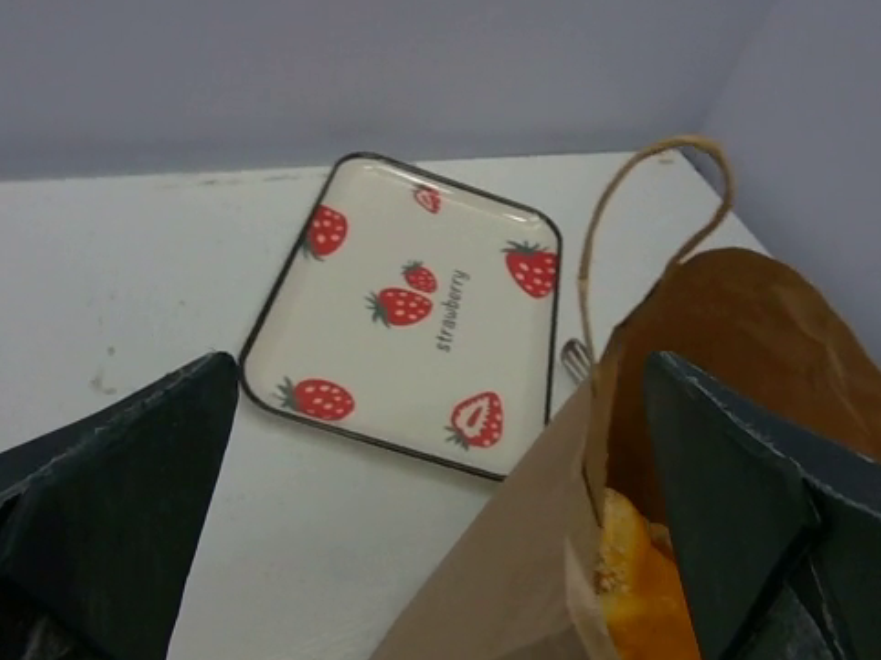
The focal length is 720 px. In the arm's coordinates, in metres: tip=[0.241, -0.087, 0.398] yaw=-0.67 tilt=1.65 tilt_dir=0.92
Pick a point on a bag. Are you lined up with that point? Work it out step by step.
Bag: at (509, 604)
Spot straight below the gripper: below the image
Offset right in the image ≈ 0.062 m
Offset up in the image ≈ 0.005 m
Image right, in the arm's axes = (cos(yaw), sin(yaw)) = (cos(-0.67), sin(-0.67)) = (0.784, -0.621)
Image up, in the arm's axes = (-sin(yaw), cos(yaw)) = (0.621, 0.784)
Move = offset right × image right + offset up × image up = 0.062 × (0.784, -0.621) + 0.005 × (0.621, 0.784) = (0.052, -0.035) m
Target = tip + move = (0.241, -0.087) + (0.052, -0.035) = (0.293, -0.122) m
Distance to move = √(0.052² + (-0.035)²) = 0.063 m
Lined up (within 0.02 m)? 0.063 ≥ 0.02, so no
